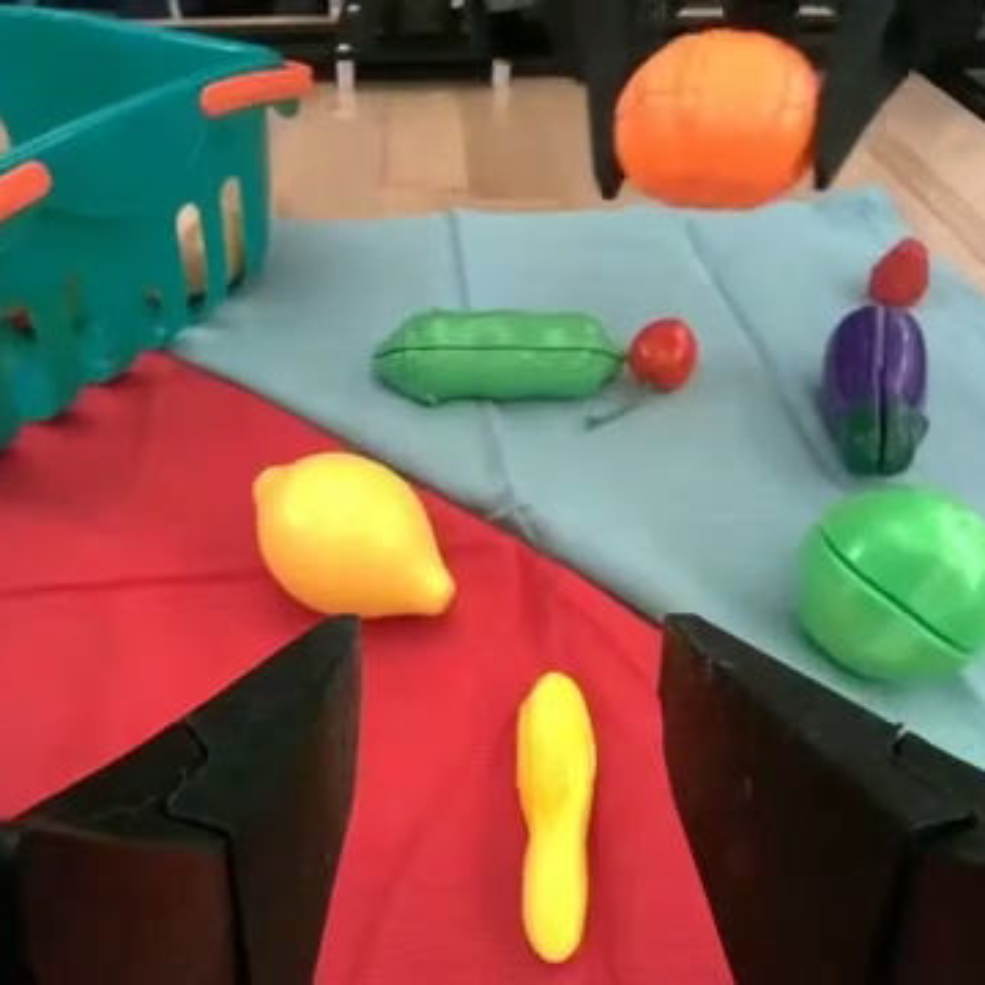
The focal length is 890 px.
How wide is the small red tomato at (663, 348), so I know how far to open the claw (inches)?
0.9 in, roughly.
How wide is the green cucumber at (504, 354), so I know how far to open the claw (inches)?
1.3 in, roughly.
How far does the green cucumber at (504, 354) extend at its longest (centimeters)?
It comes to about 8.8 cm.
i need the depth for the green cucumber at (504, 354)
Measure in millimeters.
Its depth is about 307 mm.
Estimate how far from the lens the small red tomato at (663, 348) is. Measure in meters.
Its depth is about 0.316 m.
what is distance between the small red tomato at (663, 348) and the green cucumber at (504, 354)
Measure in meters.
Around 0.058 m.
